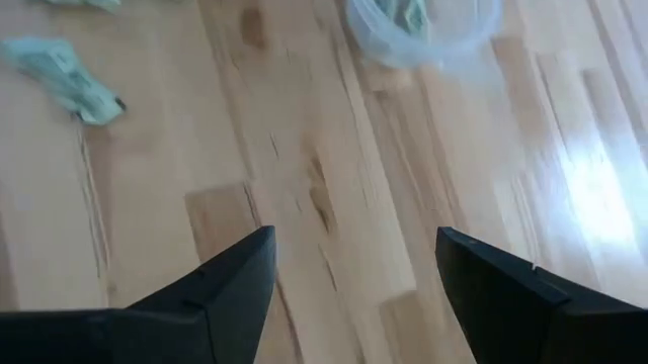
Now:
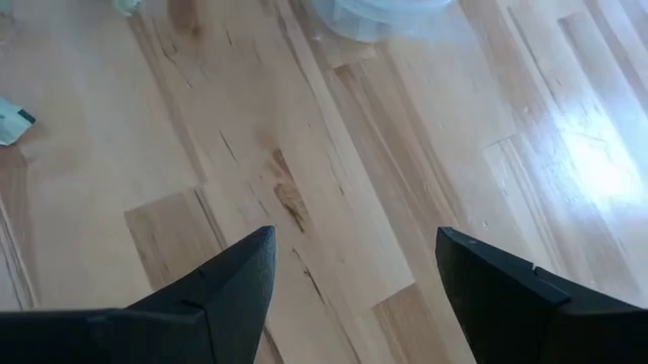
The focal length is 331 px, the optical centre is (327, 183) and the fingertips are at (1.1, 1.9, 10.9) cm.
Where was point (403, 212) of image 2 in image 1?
[415, 226]
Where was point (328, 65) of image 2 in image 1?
[369, 88]
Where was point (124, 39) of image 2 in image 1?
[199, 41]
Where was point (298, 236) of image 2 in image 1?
[323, 234]
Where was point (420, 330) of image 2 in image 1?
[416, 330]
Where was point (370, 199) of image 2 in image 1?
[388, 210]
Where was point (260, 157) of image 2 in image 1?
[301, 162]
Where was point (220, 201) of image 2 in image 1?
[263, 197]
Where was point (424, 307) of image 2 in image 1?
[423, 312]
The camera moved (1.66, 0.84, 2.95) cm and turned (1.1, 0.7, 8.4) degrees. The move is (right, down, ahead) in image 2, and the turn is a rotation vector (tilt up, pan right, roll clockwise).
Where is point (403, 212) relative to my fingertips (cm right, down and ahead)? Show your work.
In image 1: (415, 226)
Lens distortion: small
Without the rotation = (415, 226) rotated by (-1.1, -0.7, -8.4) degrees = (417, 219)
Parallax in x = 417 - 403 = 14 px
Pixels from centre = 417 - 327 = 90 px
Depth = (focal length * move right - pixels from centre * move ahead) / parallax = (331 * 1.66 - 90 * 2.95) / 14 = (549.46 - 265.5) / 14 = 283.96 / 14 = 20.3 cm
Right of the camera = (x - centre x) * depth / focal length = (403 - 327) * 20.3 / 331 = 4.7 cm
Down from the camera = (y - centre y) * depth / focal length = (212 - 183) * 20.3 / 331 = 1.8 cm
From the fingertips = (right, down, depth) - fingertips = (4.7, 1.8, 20.3) - (1.1, 1.9, 10.9) = (3.6, -0.1, 9.4) cm
Would closing now pinch that exact spot? no
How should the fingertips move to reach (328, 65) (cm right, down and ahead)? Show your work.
In image 1: (369, 88)
Lens distortion: small
Without the rotation = (369, 88) rotated by (-1.1, -0.7, -8.4) degrees = (351, 90)
Parallax in y = 90 - 65 = 25 px
Pixels from centre = 90 - 183 = -93 px
Depth = (focal length * move down - pixels from centre * move ahead) / parallax = (331 * 0.84 - (-93) * 2.95) / 25 = (278.04 - (-274.35)) / 25 = 552.39 / 25 = 22.1 cm
Right of the camera = (x - centre x) * depth / focal length = (328 - 327) * 22.1 / 331 = 0.1 cm
Down from the camera = (y - centre y) * depth / focal length = (65 - 183) * 22.1 / 331 = -7.9 cm
From the fingertips = (right, down, depth) - fingertips = (0.1, -7.9, 22.1) - (1.1, 1.9, 10.9) = (-1.0, -9.8, 11.2) cm
Would closing now pinch that exact spot? no
